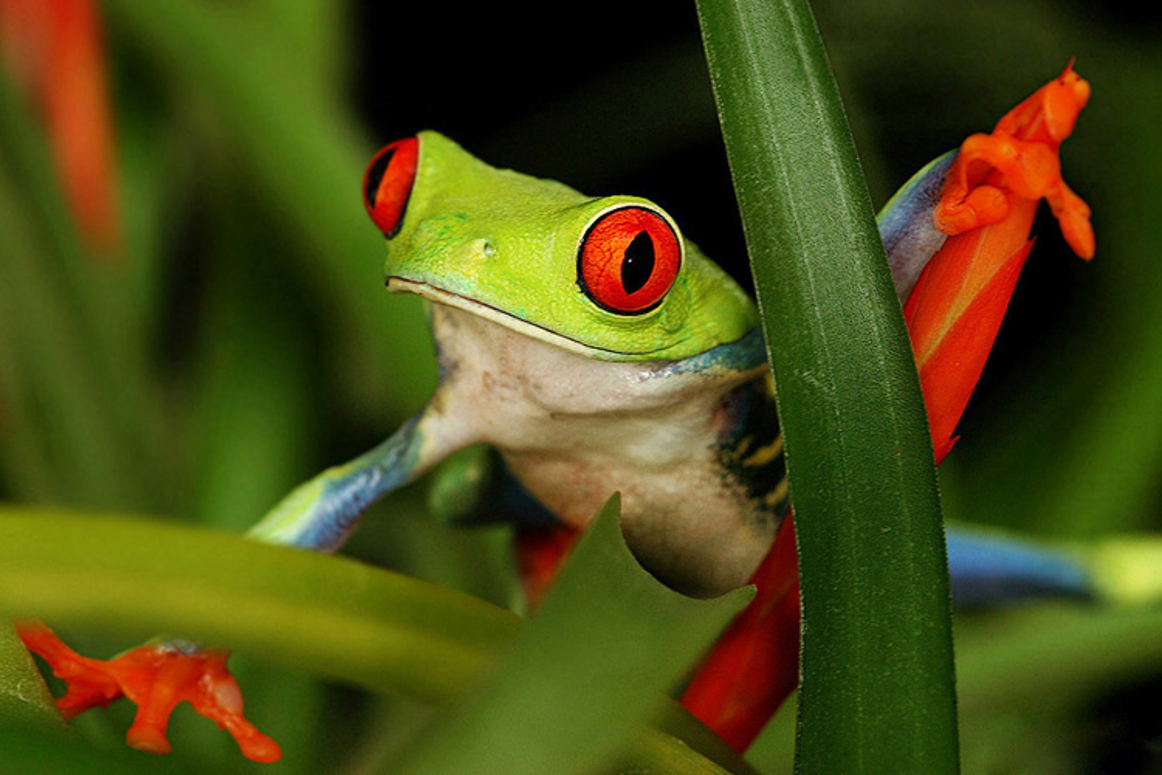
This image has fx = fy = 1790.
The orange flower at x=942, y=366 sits 88 millimetres from the camera.
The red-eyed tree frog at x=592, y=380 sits 106 millimetres from the camera.
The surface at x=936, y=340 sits 88 millimetres from the camera.
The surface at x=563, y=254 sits 101 millimetres from the camera.
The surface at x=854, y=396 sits 84 millimetres from the camera.
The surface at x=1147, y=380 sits 146 millimetres from the camera.
